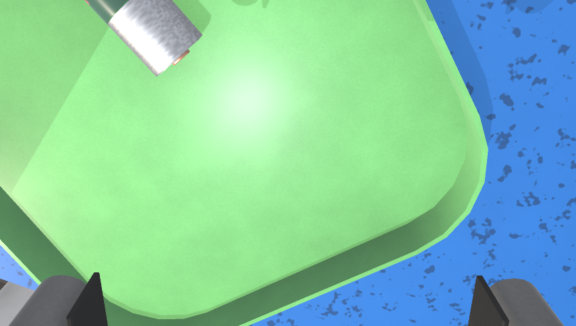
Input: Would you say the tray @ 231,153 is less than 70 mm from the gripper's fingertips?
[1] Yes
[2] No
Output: [2] No
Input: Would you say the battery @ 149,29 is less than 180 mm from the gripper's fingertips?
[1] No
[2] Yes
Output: [2] Yes
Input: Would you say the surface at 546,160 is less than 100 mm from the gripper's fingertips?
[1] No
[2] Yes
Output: [1] No
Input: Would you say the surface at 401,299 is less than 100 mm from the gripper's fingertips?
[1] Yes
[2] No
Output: [2] No
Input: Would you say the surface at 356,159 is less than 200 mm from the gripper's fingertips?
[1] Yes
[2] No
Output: [1] Yes
